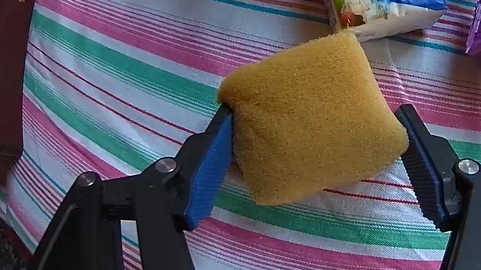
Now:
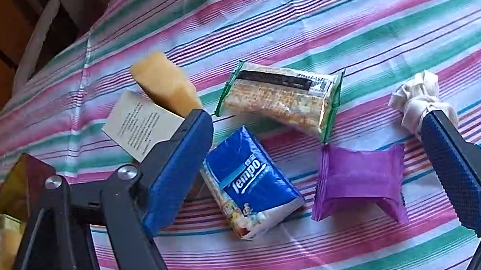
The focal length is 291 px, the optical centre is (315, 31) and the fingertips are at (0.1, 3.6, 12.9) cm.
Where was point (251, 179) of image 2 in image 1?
out of view
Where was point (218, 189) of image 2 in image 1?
out of view
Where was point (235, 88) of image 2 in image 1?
out of view
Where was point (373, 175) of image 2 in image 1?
out of view
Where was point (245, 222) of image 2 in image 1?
[365, 8]
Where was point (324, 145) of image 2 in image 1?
out of view
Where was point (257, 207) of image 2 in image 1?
out of view
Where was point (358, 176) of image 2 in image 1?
out of view
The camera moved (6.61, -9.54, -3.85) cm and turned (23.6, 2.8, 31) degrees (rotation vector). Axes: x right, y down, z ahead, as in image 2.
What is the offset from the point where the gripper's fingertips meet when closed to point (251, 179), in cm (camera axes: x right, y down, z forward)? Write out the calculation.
Match in image 1: out of view, so can't triangulate
Estimated depth ≈ 17.7 cm
Right of the camera ≈ -4.4 cm
Down from the camera ≈ 10.1 cm
Offset = (right, down, depth) − fingertips = (-4.4, 10.1, 17.7) − (0.1, 3.6, 12.9) = (-4.5, 6.5, 4.8) cm
Is that point where the fingertips would close? no
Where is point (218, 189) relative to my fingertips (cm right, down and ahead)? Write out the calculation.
Match in image 1: out of view, so can't triangulate
Estimated depth ≈ 17.8 cm
Right of the camera ≈ -7.0 cm
Down from the camera ≈ 11.3 cm
Offset = (right, down, depth) − fingertips = (-7.0, 11.3, 17.8) − (0.1, 3.6, 12.9) = (-7.1, 7.7, 4.9) cm
Is that point where the fingertips would close? no
